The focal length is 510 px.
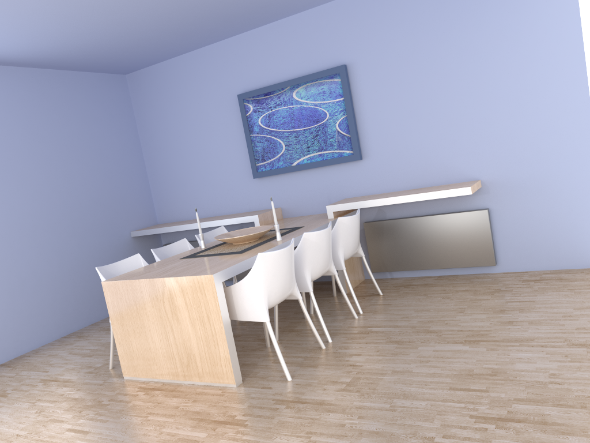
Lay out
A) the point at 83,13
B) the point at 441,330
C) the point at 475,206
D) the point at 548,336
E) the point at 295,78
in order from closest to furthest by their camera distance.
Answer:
the point at 548,336
the point at 441,330
the point at 83,13
the point at 475,206
the point at 295,78

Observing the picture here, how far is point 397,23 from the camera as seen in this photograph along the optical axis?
14.9 feet

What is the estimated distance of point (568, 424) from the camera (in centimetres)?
215

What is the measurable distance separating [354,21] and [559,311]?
9.96 feet

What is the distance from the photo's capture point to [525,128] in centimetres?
421

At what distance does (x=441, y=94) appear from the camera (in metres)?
4.48

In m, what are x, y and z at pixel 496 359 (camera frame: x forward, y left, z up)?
(2.86, -1.13, -0.77)

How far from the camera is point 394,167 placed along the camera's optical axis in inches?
189

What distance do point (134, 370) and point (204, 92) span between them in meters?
3.26

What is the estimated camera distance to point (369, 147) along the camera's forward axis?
489 cm

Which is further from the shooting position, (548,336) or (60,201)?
(60,201)

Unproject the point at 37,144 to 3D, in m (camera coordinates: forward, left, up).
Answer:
(5.11, 2.57, 0.77)

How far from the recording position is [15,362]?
4548 millimetres

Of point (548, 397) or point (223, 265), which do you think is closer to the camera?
point (548, 397)

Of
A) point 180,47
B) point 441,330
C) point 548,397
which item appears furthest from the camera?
point 180,47

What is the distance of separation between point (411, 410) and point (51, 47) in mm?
4281

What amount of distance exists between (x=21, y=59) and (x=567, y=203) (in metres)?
5.01

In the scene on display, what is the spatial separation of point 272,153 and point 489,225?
225cm

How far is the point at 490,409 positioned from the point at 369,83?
3232 mm

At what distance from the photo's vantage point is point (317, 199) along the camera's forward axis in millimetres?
5263

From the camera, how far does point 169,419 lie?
2.88 m

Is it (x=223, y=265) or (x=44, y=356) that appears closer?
(x=223, y=265)

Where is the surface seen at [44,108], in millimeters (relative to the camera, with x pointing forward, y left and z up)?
(5217, 2556, 1150)
